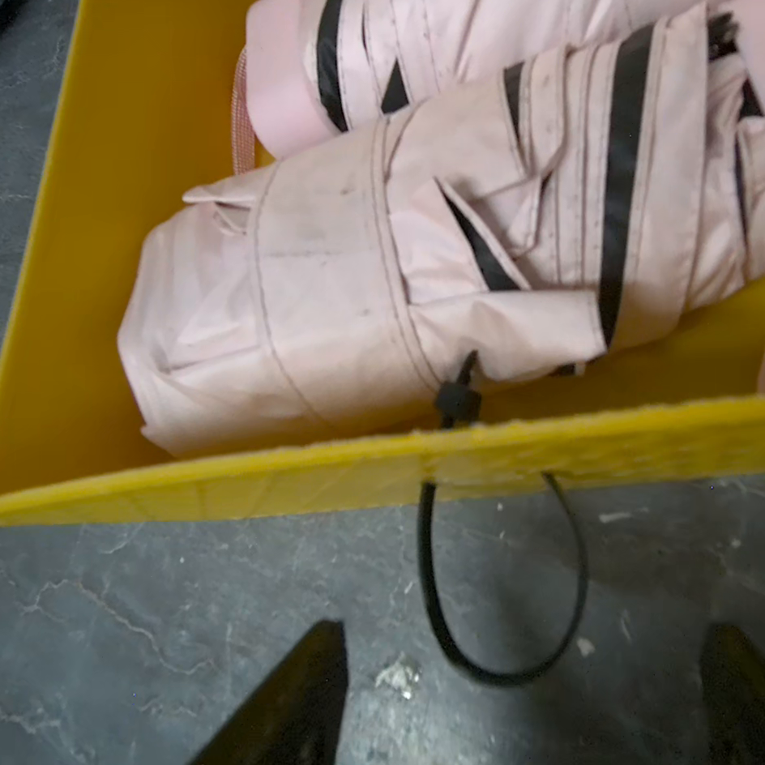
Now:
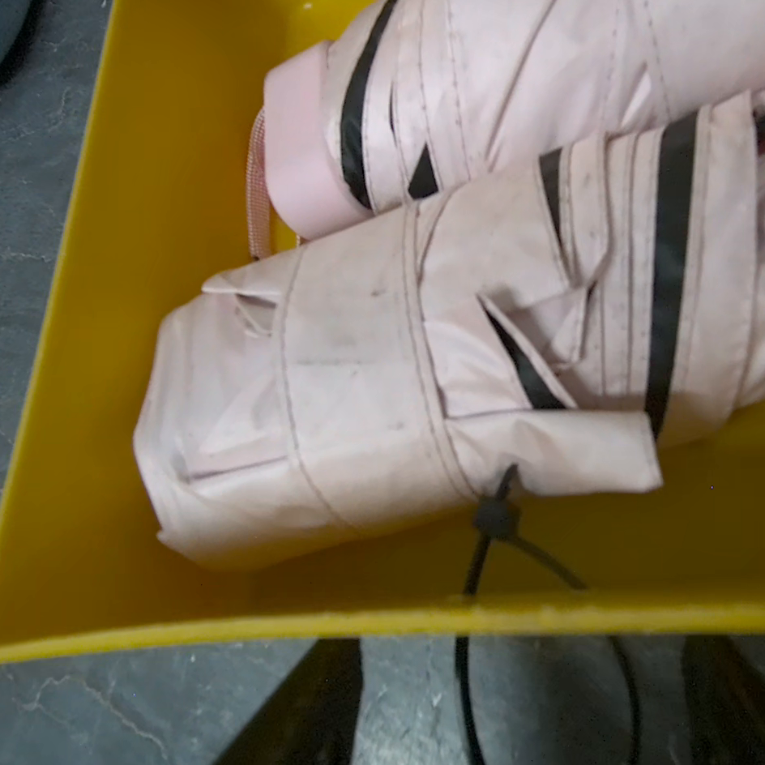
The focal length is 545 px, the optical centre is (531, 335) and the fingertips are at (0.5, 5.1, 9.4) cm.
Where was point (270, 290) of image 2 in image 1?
[246, 196]
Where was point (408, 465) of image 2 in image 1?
[374, 350]
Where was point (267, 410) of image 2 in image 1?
[241, 301]
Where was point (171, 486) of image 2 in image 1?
[152, 378]
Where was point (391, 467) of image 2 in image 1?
[357, 353]
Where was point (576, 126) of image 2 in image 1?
[541, 39]
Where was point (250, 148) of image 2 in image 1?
[234, 85]
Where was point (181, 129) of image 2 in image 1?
[165, 57]
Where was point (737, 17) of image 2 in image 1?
out of view
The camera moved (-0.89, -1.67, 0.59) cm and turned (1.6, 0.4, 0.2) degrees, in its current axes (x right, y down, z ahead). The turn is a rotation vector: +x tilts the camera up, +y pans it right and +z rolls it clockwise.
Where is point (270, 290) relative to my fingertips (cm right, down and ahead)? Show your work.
Same point in image 1: (246, 196)
Lens distortion: small, but non-square pixels can throw off triangulation
Estimated depth ≈ 11.2 cm
Right of the camera = (x - centre x) * depth / focal length = (270 - 531) * 11.2 / 545 = -5.4 cm
Down from the camera = (y - centre y) * depth / focal length = (290 - 335) * 11.2 / 545 = -0.9 cm
Offset = (right, down, depth) - fingertips = (-5.4, -0.9, 11.2) - (0.5, 5.1, 9.4) = (-5.9, -6.0, 1.8) cm
If I closed now, would that point be between the fingertips? no
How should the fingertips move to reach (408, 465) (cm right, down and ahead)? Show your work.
Same point in image 1: (374, 350)
Lens distortion: small
With the camera's turn undone = (374, 350) rotated by (-1.6, -0.4, -0.2) degrees = (370, 366)
Parallax in y = 366 - 465 = -99 px
Pixels from centre = 366 - 335 = 31 px
Depth = (focal length * move down - pixels from centre * move ahead) / parallax = (545 * (-1.67) - 31 * 0.59) / (-99) = (-910.15 - 18.29) / (-99) = -928.44 / (-99) = 9.4 cm
Right of the camera = (x - centre x) * depth / focal length = (408 - 531) * 9.4 / 545 = -2.1 cm
Down from the camera = (y - centre y) * depth / focal length = (465 - 335) * 9.4 / 545 = 2.2 cm
Offset = (right, down, depth) - fingertips = (-2.1, 2.2, 9.4) - (0.5, 5.1, 9.4) = (-2.6, -2.9, 0.0) cm
If I closed now, would that point be between the fingertips? no
